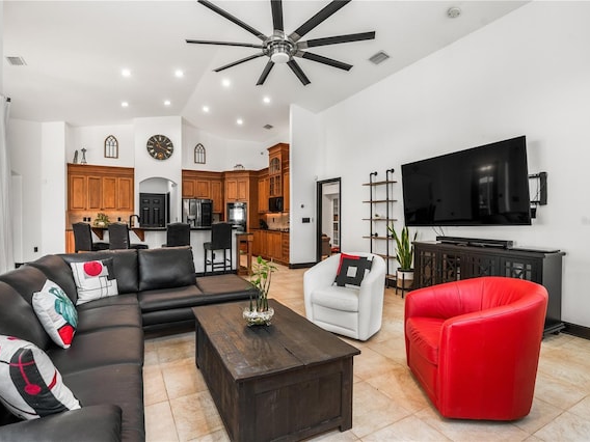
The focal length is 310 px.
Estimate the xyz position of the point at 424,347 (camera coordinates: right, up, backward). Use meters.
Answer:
(0.84, -0.82, -2.04)

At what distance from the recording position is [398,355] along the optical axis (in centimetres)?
277

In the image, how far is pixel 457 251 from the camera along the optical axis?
155 inches

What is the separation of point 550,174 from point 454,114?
5.07 ft

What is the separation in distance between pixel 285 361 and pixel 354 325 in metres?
1.58

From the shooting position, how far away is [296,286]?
5468 mm

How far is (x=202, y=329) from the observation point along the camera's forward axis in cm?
228

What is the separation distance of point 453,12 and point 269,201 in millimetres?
5993

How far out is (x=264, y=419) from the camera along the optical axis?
5.15 ft

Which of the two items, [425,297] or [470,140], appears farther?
[470,140]

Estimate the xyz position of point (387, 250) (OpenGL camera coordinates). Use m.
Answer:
(1.63, -0.52, -5.50)

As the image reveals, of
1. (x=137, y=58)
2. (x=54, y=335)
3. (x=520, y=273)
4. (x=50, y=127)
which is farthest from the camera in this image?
(x=50, y=127)

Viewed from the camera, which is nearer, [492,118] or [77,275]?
[77,275]

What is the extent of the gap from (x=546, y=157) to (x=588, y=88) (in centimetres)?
73

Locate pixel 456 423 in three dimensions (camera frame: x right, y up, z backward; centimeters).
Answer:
(97, -122, -188)

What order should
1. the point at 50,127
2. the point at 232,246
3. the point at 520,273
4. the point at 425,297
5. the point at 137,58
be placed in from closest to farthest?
the point at 425,297 → the point at 520,273 → the point at 137,58 → the point at 232,246 → the point at 50,127

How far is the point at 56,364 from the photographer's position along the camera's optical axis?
1.65 meters

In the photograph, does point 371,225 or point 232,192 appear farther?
point 232,192

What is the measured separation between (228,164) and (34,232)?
5.28 meters

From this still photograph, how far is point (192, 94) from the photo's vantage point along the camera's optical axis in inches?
264

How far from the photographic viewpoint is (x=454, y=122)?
4.55m

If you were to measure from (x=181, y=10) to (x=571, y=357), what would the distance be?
18.1ft

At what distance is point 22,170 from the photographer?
699cm
